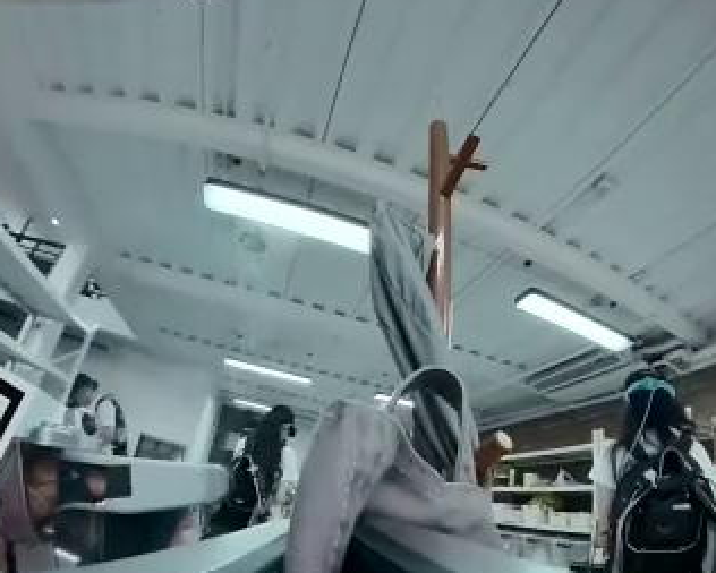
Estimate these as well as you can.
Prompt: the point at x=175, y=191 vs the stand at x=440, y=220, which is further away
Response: The point at x=175, y=191, by depth.

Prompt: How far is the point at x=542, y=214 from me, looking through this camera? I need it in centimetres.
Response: About 212.3 centimetres from the camera.

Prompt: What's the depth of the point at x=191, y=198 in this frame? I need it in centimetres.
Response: Roughly 245.9 centimetres from the viewpoint.

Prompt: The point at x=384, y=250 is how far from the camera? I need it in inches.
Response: The point at x=384, y=250 sits about 14.2 inches away.

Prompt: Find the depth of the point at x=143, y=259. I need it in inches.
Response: Around 127.5 inches.

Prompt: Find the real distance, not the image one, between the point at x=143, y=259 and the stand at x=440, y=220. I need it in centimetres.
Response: Estimated: 364.9 centimetres.

